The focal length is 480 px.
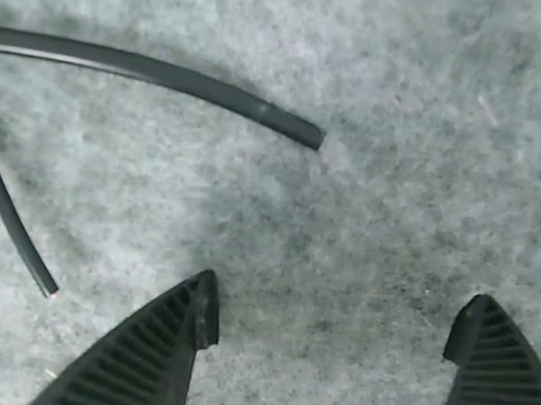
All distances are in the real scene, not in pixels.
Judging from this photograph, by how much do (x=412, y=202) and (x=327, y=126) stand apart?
0.03 m

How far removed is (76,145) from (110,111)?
11mm

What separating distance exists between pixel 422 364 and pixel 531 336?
0.03 metres

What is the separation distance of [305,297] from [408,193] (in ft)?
0.12

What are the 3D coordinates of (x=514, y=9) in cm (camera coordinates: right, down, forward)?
(5.5, -4.3, 11.1)

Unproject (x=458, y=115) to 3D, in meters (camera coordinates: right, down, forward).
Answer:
(0.044, -0.020, 0.115)

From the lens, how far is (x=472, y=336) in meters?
0.10

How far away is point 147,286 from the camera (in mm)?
119

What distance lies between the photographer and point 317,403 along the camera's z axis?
0.423 ft

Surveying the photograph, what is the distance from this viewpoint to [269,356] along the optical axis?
0.12 meters

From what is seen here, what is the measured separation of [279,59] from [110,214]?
2.11 inches

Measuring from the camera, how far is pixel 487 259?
12.3 cm

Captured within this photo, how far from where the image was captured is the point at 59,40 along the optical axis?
0.10 meters

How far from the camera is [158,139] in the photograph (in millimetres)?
112

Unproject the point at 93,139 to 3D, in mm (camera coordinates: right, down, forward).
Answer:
(-41, -15, 111)

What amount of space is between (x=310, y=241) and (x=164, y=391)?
0.163 ft

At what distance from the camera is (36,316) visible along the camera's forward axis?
11.9 centimetres

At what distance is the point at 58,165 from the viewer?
11.2 cm
